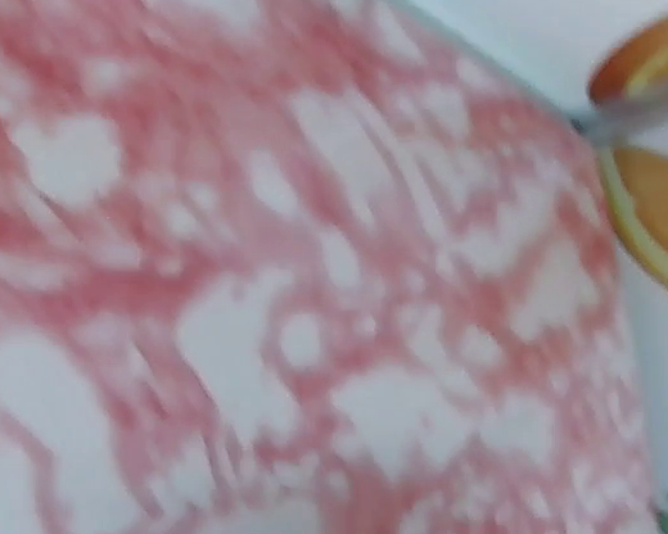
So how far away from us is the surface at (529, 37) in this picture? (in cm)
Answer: 68.6 cm.
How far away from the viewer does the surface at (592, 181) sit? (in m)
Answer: 0.793 m.
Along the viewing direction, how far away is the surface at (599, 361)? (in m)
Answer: 0.691 m.
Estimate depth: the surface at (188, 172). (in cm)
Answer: 36.0 cm.
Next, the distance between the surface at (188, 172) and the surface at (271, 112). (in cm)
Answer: 7.3 cm.
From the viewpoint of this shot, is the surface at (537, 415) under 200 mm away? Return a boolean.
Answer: False
